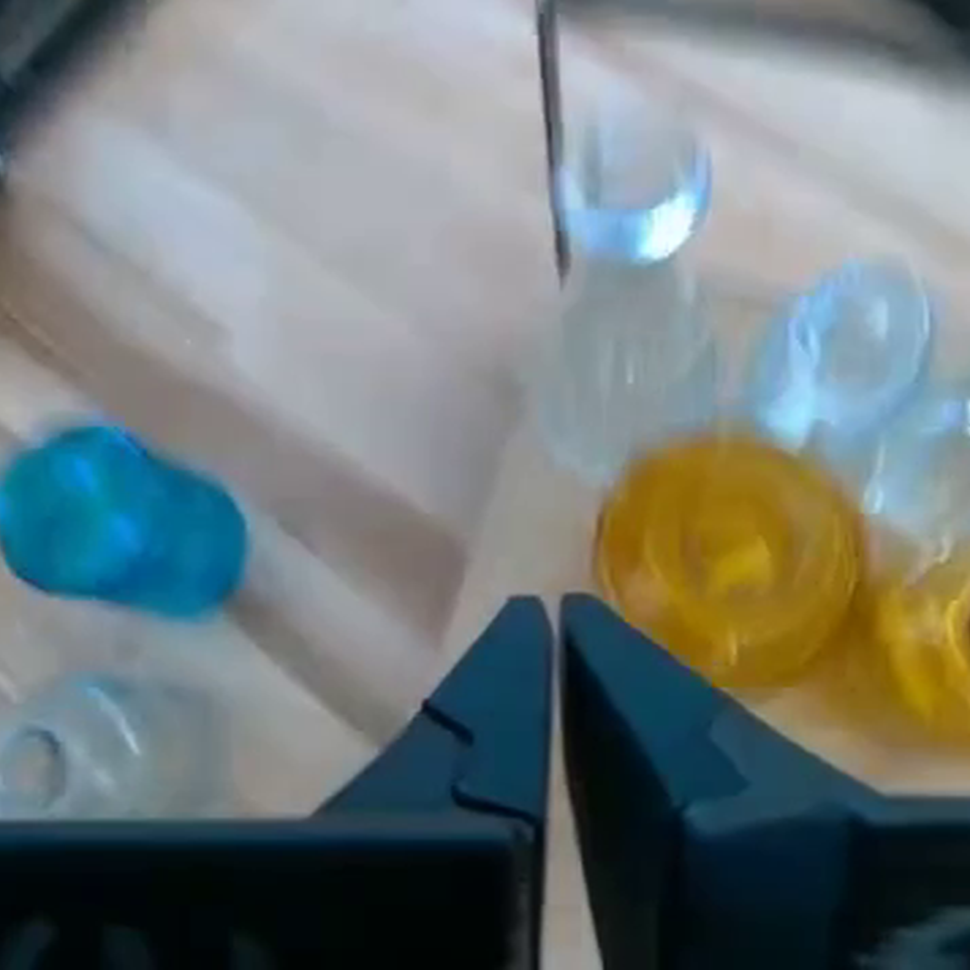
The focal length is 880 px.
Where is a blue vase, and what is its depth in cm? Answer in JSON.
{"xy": [115, 523], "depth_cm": 30.6}
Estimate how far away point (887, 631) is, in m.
0.218
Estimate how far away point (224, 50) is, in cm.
45.7
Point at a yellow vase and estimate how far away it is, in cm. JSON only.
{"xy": [732, 550], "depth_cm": 22.3}
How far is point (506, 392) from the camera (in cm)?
38.8
